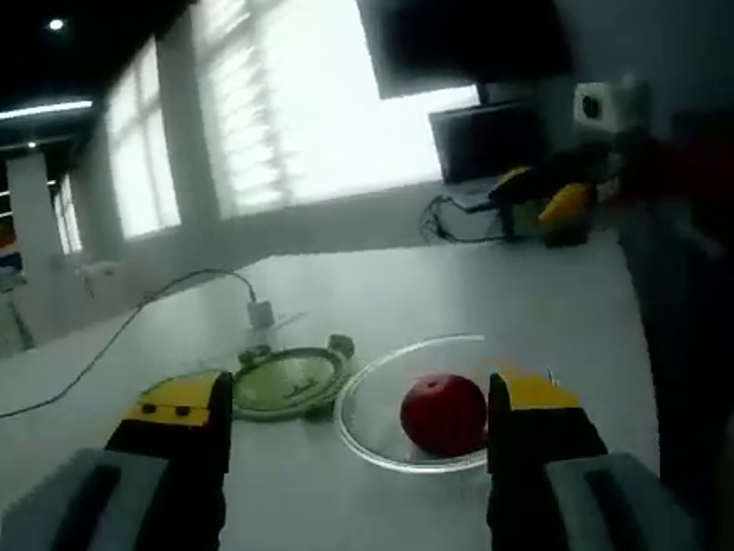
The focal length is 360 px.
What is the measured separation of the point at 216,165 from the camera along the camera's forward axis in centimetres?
211.2

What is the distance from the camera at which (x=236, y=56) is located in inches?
68.74

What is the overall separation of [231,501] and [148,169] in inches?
128.28

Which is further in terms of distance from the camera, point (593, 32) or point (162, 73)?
point (162, 73)

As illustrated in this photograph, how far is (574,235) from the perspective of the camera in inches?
26.90

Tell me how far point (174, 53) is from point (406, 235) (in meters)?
2.314

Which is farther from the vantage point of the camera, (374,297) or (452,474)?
(374,297)

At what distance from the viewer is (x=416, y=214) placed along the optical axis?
1.487m

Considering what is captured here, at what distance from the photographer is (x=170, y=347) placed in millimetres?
595

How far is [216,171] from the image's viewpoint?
6.984 feet

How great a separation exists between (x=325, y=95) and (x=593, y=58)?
1.200 meters

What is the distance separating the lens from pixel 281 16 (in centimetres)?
149.5

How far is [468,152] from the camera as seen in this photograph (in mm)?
973

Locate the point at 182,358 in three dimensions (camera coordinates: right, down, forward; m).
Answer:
(-0.312, 0.151, 0.544)

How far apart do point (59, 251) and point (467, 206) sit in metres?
5.208

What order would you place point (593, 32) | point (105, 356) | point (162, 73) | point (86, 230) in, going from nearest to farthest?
point (105, 356) < point (593, 32) < point (162, 73) < point (86, 230)

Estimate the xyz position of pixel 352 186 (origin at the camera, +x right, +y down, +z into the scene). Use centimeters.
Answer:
(-6.6, -41.4, 161.8)

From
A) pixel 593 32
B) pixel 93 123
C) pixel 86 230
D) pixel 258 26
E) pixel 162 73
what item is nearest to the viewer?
pixel 593 32

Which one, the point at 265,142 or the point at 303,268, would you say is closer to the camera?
the point at 303,268

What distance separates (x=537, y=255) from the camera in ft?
2.236

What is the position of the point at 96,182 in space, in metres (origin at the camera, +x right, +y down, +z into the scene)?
(-3.664, -1.124, 3.681)

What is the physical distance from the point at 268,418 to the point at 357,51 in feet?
5.042

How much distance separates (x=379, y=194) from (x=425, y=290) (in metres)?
0.981
